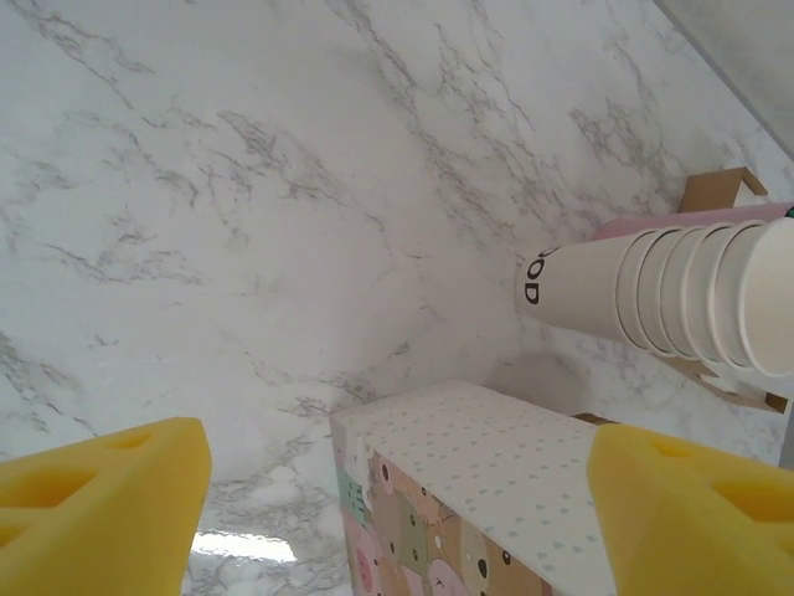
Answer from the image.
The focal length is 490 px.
The cup at (x=649, y=288) sideways from the fingers: how far? [cm] Positive means right.

15.3

Quick check: fingertips to the cup at (x=649, y=288), along the approach axis, how far? [cm]

19.7

